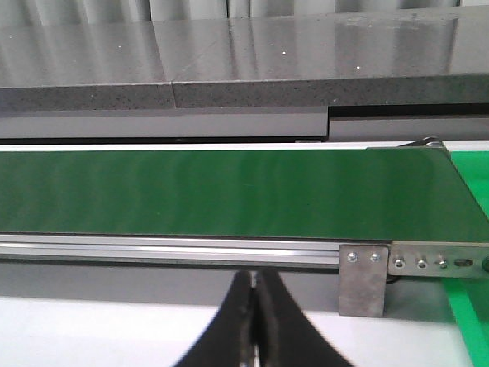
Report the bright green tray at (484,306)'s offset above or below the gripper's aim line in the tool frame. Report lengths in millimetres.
Go 123 mm down.
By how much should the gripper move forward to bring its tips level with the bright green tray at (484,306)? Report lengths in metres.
0.162 m ahead.
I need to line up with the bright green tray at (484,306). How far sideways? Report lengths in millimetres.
Should be 176 mm right.
